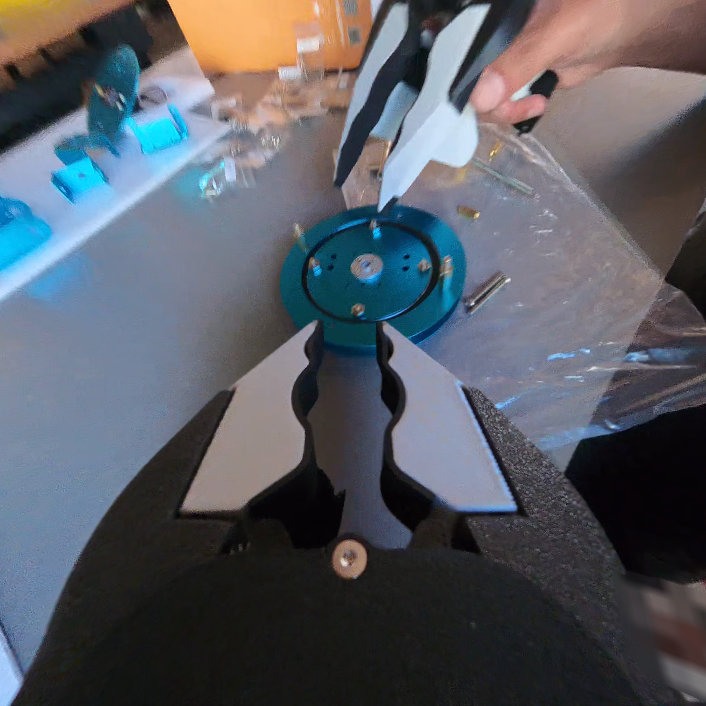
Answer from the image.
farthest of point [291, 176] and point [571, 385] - Point [291, 176]
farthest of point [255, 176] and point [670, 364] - Point [255, 176]
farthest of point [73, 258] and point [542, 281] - Point [73, 258]
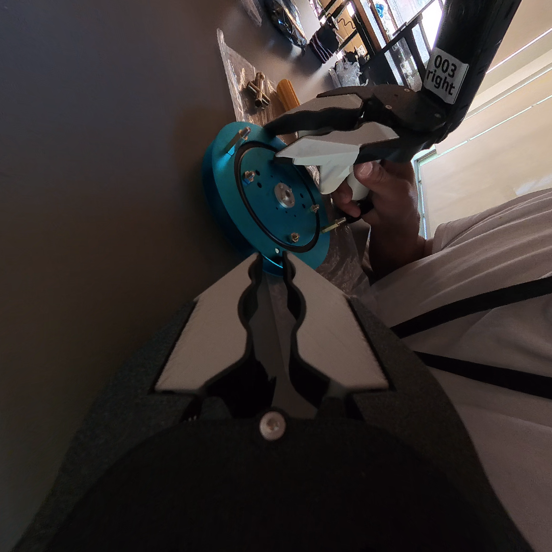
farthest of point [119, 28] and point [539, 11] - Point [539, 11]
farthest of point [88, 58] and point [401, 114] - Point [401, 114]
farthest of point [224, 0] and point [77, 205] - Point [224, 0]
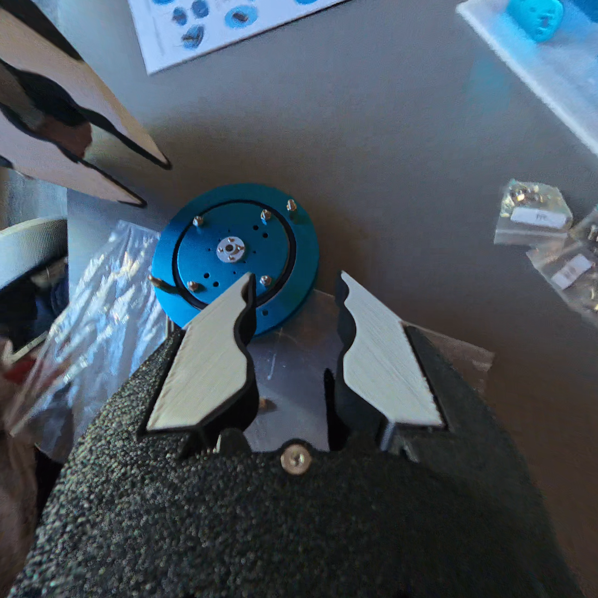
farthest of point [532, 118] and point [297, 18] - Point [297, 18]
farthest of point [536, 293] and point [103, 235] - Point [103, 235]
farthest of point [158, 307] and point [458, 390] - Point [158, 307]
